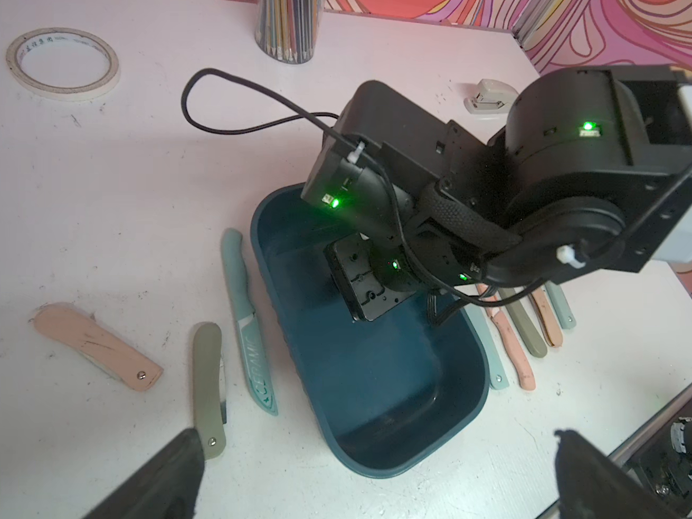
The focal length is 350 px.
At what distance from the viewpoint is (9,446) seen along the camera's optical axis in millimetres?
261

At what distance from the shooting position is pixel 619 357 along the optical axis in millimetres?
440

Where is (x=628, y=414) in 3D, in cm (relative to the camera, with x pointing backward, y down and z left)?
(-40.8, 17.6, -34.4)

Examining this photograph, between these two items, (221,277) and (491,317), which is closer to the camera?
(221,277)

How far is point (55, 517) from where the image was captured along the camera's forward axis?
252 mm

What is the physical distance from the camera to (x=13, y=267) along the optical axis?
30.5 cm

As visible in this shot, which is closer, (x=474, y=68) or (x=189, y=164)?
(x=189, y=164)

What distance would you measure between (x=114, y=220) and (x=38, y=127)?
0.117 m

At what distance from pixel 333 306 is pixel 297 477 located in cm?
13.8

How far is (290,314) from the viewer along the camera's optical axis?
0.344 meters

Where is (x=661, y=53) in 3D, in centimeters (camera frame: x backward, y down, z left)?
(-56.7, -33.9, -55.3)

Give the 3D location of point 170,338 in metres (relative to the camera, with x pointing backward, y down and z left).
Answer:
(-0.314, 0.062, 0.146)

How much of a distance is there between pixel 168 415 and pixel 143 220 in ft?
0.548

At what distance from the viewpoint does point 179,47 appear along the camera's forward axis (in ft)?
1.475

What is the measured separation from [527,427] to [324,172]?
344 mm

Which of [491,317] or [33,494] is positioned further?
[491,317]

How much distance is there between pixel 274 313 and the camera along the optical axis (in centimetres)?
34.4

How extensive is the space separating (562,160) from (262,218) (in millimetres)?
246

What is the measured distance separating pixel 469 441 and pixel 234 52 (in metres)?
0.515

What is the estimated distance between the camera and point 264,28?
467 millimetres

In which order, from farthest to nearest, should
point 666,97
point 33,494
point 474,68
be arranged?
point 474,68 → point 33,494 → point 666,97

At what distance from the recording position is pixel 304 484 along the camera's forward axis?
29.4 centimetres

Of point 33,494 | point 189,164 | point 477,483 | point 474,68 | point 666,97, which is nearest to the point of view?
point 666,97
